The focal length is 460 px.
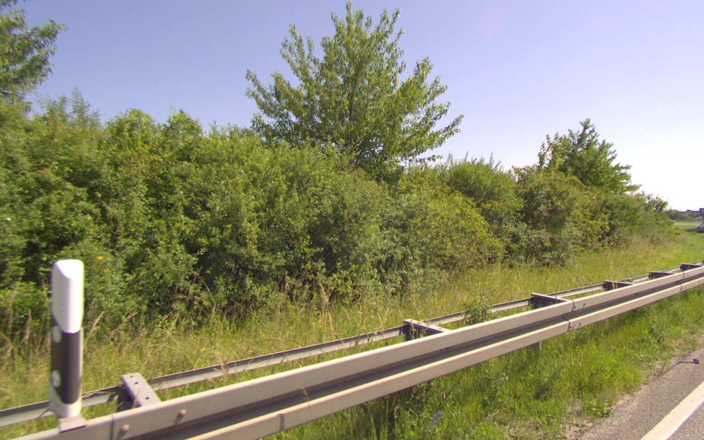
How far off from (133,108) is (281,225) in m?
3.02

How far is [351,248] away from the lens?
23.9 ft

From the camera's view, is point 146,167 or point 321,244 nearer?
point 146,167

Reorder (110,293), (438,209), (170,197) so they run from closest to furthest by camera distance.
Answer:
(110,293) → (170,197) → (438,209)

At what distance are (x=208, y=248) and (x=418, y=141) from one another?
5.72 metres

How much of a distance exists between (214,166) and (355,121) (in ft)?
14.1

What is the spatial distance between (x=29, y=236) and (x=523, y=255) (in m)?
11.3

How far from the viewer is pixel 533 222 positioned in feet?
45.7

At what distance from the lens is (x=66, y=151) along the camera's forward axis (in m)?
5.59

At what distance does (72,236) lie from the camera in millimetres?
5472

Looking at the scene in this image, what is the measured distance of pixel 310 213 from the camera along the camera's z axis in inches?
273

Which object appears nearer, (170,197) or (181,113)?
(170,197)

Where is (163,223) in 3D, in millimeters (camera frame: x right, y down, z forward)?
(-2367, 40, 5707)

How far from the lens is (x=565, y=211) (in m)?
14.5

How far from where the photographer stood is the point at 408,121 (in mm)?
11593

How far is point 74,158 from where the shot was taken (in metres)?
5.64

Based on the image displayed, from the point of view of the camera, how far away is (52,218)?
5090mm

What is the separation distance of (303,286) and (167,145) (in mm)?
2881

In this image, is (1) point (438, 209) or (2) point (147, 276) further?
(1) point (438, 209)

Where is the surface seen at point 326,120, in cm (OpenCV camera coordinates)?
(-69, -260, 1244)

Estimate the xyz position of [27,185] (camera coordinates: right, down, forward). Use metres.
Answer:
(-3.54, -0.36, 4.95)

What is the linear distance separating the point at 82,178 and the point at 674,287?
27.4ft

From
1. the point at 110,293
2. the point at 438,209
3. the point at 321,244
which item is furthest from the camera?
the point at 438,209
